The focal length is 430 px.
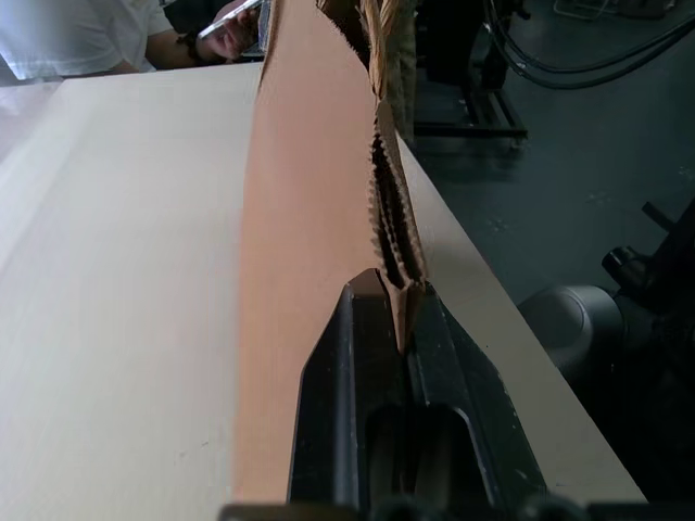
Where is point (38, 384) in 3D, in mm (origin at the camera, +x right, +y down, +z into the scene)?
(-164, 64, 221)

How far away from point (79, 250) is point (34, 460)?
0.157 meters

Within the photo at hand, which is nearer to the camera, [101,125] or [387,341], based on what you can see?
[387,341]

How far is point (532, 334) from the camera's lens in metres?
0.236

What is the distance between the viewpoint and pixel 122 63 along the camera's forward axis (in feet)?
2.484

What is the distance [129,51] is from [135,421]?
2.628 ft

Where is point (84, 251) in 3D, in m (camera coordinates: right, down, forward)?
(-0.190, -0.009, 0.302)

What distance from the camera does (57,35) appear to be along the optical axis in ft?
2.300

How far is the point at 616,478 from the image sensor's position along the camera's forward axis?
7.17 inches

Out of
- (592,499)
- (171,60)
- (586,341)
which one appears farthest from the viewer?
(171,60)

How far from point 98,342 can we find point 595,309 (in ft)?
1.323

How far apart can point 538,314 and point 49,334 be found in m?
0.404

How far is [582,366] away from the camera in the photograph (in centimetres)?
38.2

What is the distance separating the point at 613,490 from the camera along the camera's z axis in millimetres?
179

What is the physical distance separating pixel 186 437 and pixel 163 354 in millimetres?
53

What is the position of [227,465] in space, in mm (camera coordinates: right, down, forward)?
(-56, 92, 192)

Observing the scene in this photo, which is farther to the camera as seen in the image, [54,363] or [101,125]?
[101,125]

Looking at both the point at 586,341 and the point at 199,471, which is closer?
the point at 199,471

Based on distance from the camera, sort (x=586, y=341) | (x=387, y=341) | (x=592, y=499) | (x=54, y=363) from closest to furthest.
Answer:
(x=387, y=341) → (x=592, y=499) → (x=54, y=363) → (x=586, y=341)

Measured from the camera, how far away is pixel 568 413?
0.205 m

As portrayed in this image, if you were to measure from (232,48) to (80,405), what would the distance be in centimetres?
76.5

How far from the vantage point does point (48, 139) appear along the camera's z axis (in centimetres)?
42.9

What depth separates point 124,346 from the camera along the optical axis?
239 mm
